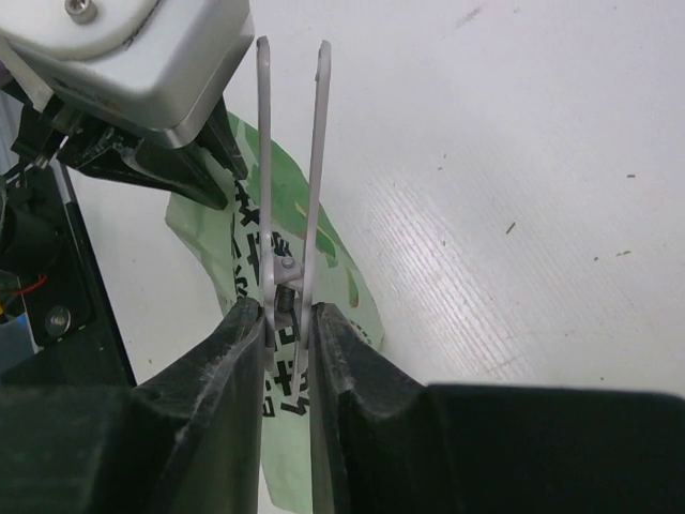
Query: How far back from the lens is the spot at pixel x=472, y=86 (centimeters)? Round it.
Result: About 41 cm from the camera.
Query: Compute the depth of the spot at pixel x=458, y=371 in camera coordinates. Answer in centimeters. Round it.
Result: I'd say 36 cm.
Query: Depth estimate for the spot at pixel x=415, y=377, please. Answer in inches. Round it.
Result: Approximately 14 in.
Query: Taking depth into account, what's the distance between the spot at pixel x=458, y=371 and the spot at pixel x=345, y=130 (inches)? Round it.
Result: Around 9 in, point to point.
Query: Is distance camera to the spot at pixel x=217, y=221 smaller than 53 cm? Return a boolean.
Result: True
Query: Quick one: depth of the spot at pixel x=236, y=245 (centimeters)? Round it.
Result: About 25 cm.
